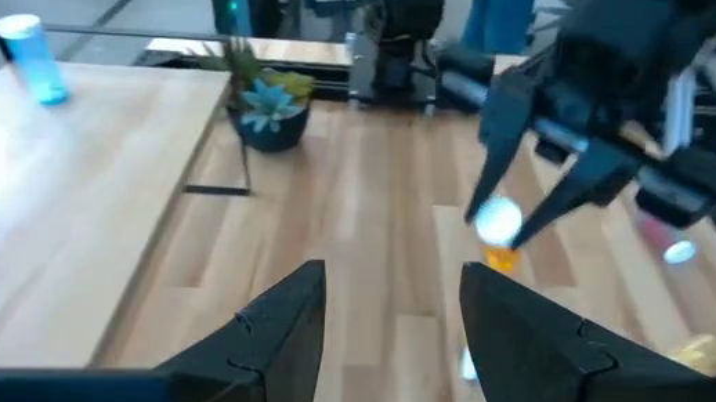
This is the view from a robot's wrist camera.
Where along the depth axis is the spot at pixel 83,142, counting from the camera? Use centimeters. 32.1 centimeters
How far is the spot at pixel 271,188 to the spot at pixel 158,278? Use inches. 6.1 inches
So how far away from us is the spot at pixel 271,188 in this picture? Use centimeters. 51.0 centimeters
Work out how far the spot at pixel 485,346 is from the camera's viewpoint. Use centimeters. 9.0 centimeters
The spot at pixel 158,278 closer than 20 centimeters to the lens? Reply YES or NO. NO
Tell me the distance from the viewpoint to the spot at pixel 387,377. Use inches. 13.9 inches
